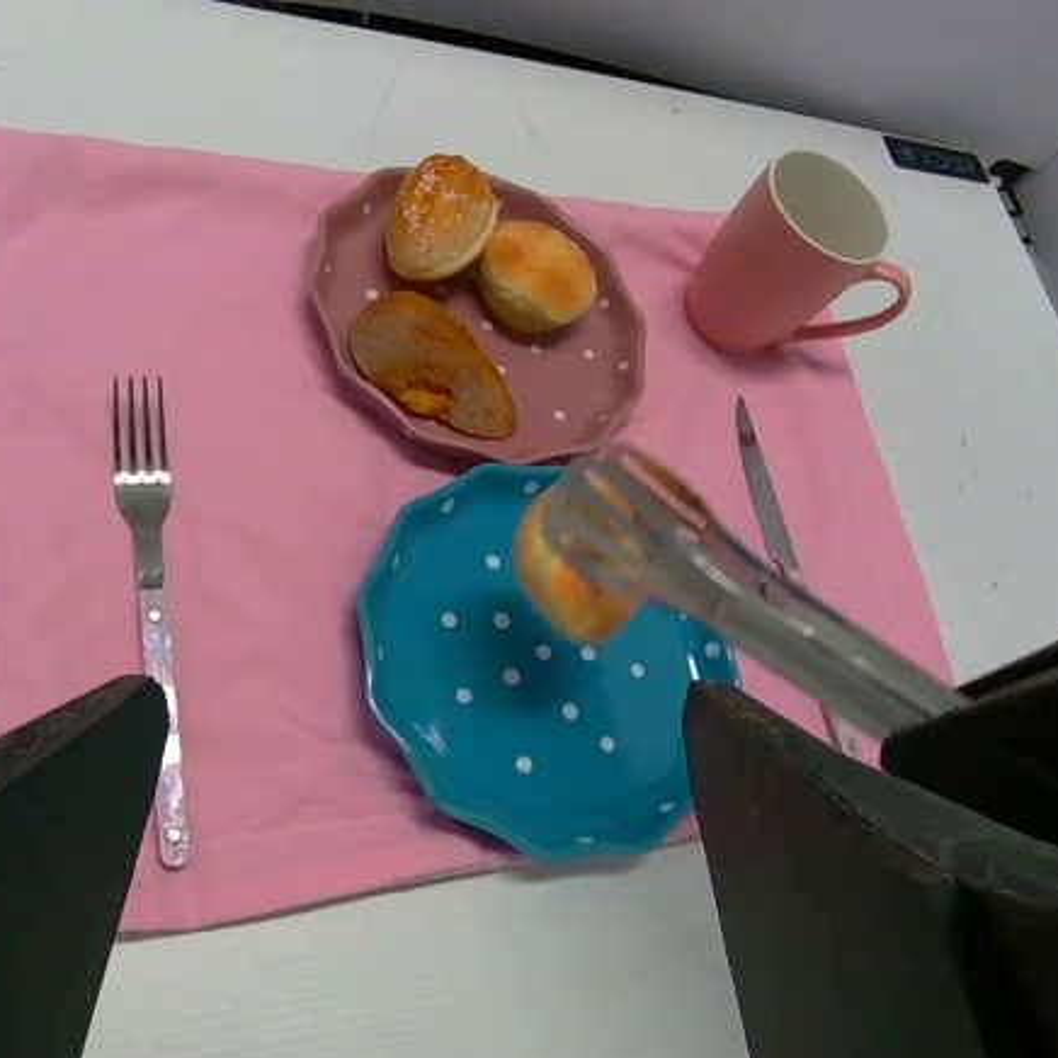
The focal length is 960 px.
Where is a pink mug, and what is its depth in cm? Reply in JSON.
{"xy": [789, 243], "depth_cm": 51.4}
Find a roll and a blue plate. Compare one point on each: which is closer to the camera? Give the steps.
Roll: at (566, 578), depth ≈ 37.1 cm
Blue plate: at (522, 729), depth ≈ 44.3 cm
Depths: 37.1 < 44.3
Closer: roll
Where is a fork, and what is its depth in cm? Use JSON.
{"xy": [146, 607], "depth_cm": 40.5}
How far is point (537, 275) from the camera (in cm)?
50.8
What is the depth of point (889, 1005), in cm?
8.3
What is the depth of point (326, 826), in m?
0.399
